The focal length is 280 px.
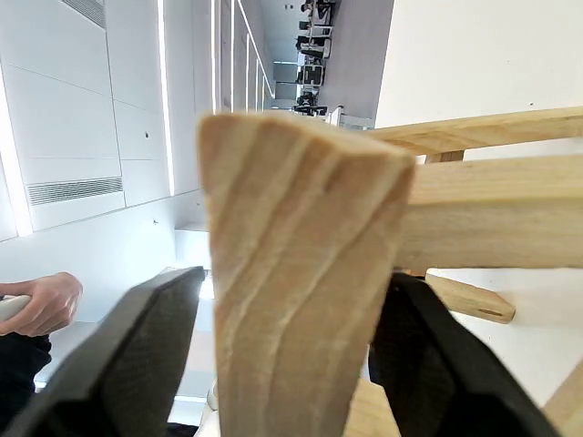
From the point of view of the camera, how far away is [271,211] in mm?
67

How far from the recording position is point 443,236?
79mm

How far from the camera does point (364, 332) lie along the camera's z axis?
0.222 ft

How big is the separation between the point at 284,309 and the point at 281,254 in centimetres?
1.4

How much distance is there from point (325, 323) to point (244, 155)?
0.045 meters

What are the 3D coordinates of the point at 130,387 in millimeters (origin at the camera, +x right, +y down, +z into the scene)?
(-35, 32, 62)

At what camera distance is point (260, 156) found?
64 millimetres

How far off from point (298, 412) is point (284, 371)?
1.4 centimetres

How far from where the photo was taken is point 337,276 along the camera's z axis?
0.205ft

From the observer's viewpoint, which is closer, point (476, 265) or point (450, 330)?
point (450, 330)

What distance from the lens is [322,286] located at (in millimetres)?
64

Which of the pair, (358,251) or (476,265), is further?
(476,265)

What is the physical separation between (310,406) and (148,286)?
5.5cm

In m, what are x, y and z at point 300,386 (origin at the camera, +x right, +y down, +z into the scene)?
(0.004, 0.039, 0.075)

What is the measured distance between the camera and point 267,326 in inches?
2.83

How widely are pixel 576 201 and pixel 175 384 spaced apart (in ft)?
0.398

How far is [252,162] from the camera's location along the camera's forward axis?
0.211 feet

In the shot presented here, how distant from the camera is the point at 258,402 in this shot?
78mm

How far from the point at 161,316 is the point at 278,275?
0.033m

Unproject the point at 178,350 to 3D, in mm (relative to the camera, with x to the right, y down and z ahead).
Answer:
(-32, 32, 83)

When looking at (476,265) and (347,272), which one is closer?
(347,272)
